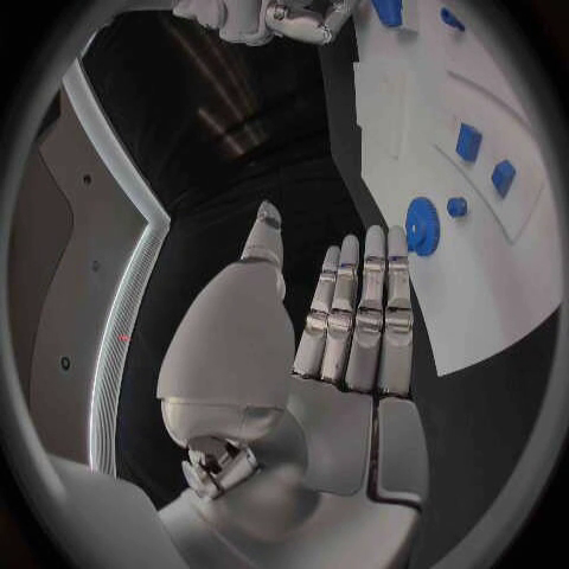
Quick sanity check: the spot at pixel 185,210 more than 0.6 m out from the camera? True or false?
True.
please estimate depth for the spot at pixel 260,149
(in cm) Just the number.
106.3
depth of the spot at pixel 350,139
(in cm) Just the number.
35.6
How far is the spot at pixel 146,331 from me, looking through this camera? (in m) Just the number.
1.056
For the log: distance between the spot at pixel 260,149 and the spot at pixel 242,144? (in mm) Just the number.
143
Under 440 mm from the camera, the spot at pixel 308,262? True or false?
False.
